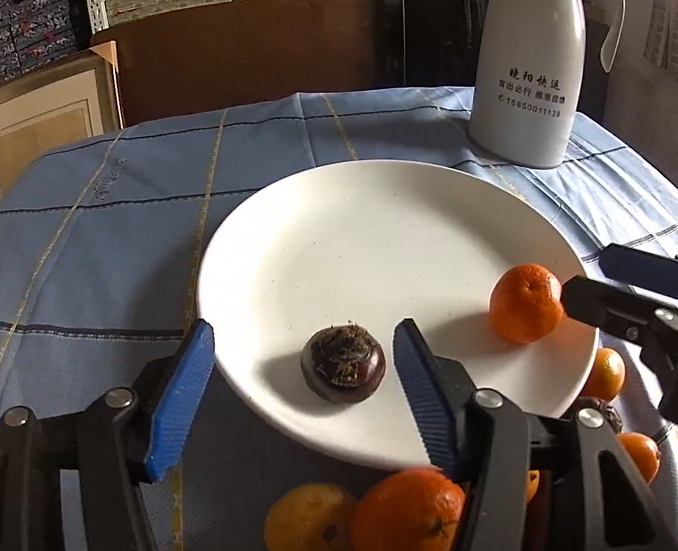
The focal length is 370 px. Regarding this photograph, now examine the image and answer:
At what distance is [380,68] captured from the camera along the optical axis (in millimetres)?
1020

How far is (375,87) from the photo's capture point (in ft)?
3.472

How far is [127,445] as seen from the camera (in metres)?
0.062

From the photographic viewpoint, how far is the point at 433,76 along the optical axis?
1007 millimetres

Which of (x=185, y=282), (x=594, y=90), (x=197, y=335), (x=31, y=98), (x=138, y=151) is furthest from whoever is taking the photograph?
(x=594, y=90)

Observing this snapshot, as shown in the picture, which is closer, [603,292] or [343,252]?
[603,292]

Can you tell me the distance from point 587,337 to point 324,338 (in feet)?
0.505

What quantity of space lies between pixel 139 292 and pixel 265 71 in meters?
0.937

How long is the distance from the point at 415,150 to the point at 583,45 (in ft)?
0.848

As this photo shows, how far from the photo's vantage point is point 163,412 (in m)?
0.072

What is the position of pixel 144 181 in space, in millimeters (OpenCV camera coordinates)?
(-211, -99, 352)

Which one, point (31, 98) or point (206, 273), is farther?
point (31, 98)

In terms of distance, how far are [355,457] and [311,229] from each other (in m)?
0.182

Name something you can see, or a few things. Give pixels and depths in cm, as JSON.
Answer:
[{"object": "white plate", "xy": [356, 225], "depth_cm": 29.0}]

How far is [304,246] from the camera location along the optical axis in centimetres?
27.0

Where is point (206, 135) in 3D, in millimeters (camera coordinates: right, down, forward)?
(-170, -179, 429)

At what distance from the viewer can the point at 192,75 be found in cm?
89.7

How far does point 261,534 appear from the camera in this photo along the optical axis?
141 mm
